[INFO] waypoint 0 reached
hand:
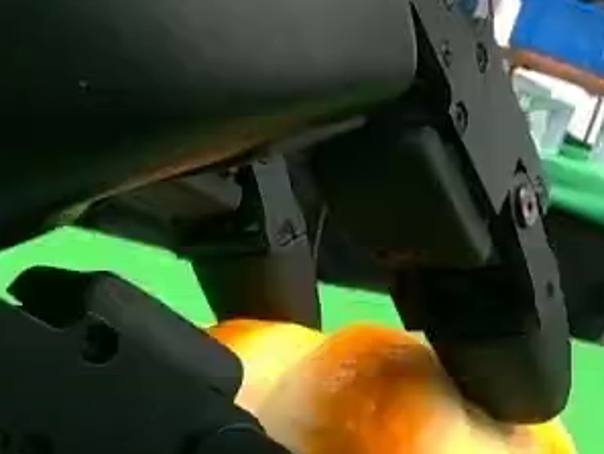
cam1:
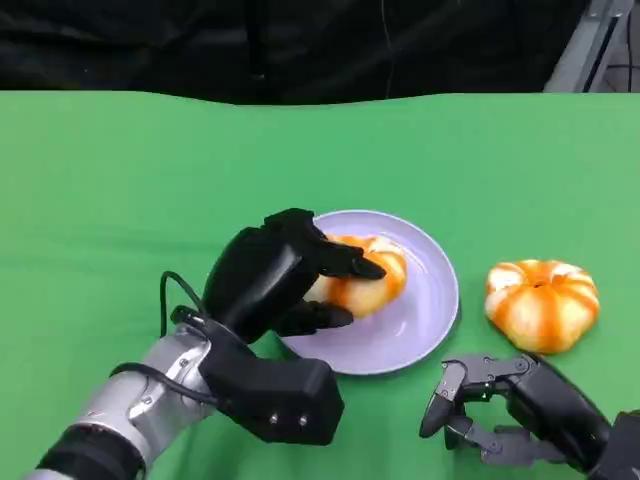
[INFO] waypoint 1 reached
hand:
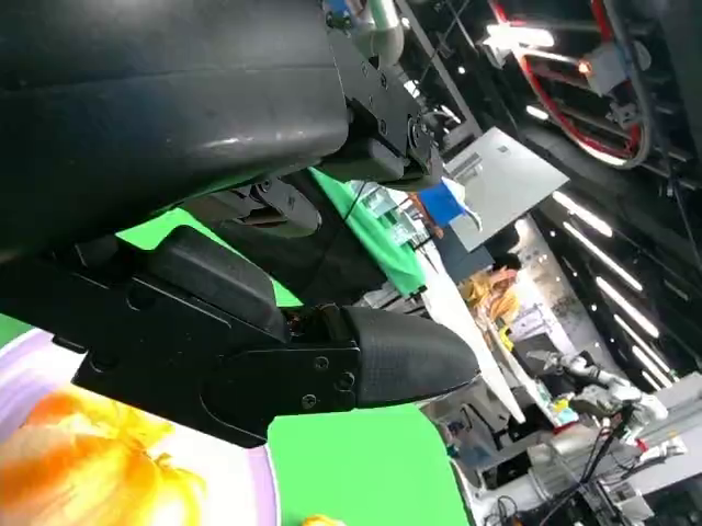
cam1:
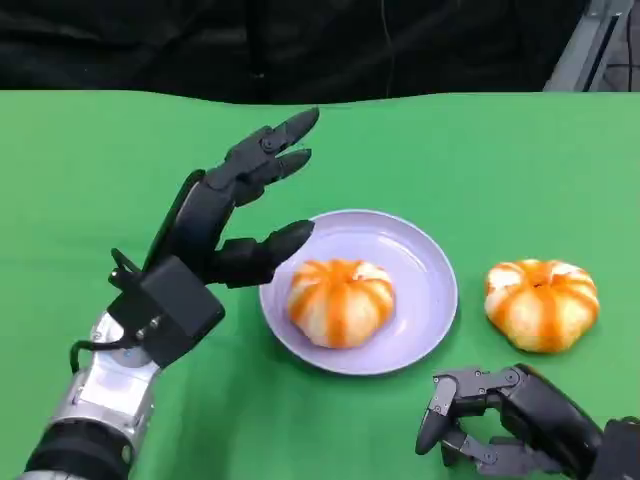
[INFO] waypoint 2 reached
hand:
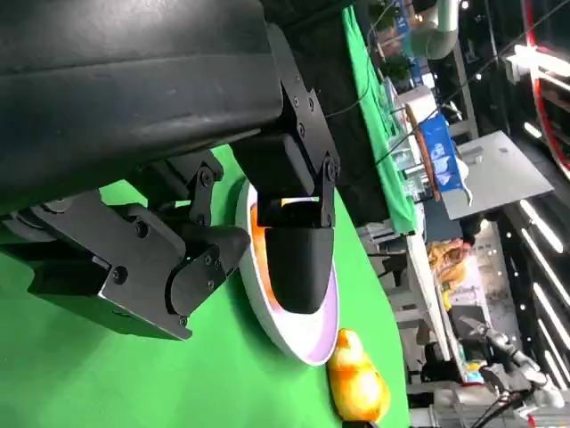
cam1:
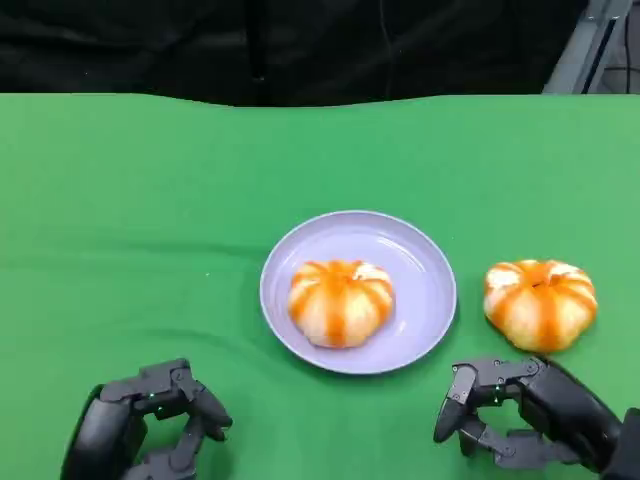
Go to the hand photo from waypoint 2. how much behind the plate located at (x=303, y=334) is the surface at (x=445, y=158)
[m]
That's about 0.723 m.

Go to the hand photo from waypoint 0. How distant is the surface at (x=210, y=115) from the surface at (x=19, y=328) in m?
Somewhere around 0.034 m.

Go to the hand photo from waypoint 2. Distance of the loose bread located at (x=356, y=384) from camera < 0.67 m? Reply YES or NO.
YES

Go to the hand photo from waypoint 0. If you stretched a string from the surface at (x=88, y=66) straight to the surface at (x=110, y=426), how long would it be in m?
Estimated: 0.046 m.

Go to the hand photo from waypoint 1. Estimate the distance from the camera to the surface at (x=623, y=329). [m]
The camera is 5.619 m from the surface at (x=623, y=329).

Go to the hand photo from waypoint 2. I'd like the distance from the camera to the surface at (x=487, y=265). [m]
It's 5.209 m away.

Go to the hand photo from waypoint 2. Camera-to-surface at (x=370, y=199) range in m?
1.064 m from the camera.

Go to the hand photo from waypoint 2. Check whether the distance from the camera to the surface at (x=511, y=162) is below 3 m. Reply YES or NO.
YES

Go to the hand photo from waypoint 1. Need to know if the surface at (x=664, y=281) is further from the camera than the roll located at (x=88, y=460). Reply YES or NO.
YES

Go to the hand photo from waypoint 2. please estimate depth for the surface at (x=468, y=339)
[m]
It's about 2.702 m away.

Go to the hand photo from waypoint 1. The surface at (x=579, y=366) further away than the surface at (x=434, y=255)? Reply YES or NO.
YES

